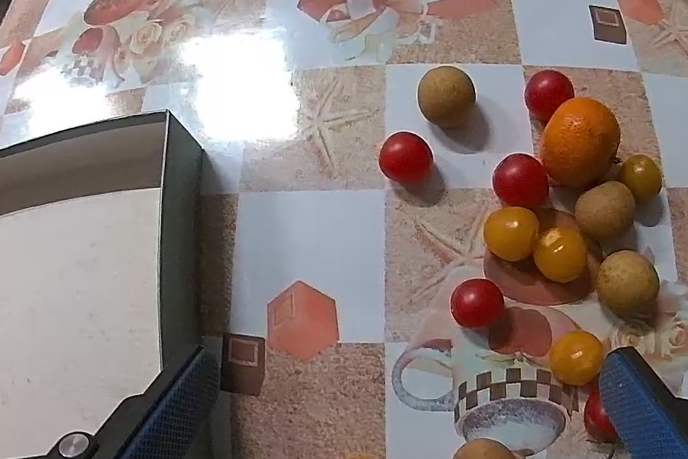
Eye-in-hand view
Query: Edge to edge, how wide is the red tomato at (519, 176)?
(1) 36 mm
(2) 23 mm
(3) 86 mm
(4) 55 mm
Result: 2
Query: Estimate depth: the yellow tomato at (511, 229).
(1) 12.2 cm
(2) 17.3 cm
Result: 2
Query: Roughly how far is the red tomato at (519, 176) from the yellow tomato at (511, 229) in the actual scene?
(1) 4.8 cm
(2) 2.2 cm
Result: 2
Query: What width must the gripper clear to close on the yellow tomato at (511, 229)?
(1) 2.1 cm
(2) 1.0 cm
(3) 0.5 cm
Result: 1
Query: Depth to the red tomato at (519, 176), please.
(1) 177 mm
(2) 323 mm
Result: 1
